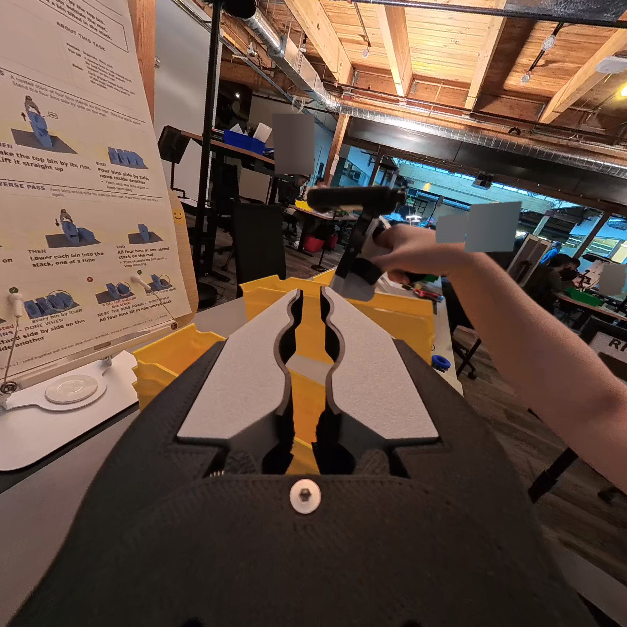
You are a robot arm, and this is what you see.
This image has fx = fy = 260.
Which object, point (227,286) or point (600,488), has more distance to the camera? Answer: point (227,286)
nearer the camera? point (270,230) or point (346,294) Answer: point (346,294)
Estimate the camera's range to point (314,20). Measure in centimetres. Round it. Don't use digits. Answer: three hundred seventy-eight centimetres
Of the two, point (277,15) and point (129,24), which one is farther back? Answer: point (277,15)
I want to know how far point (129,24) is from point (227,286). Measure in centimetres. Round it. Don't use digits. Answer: two hundred thirty-five centimetres
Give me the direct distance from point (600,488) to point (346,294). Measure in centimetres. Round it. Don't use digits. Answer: two hundred thirty-nine centimetres
